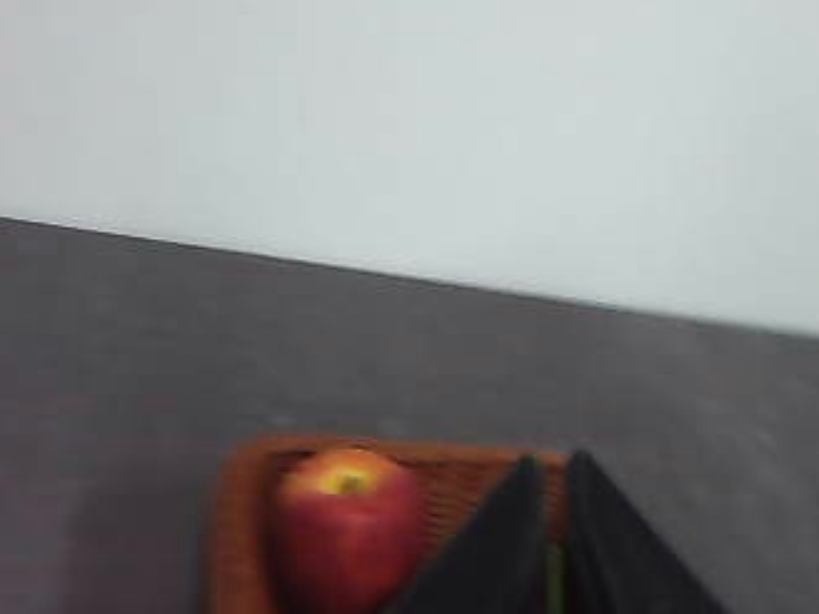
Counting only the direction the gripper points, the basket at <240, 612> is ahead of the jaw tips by 9.9 in.
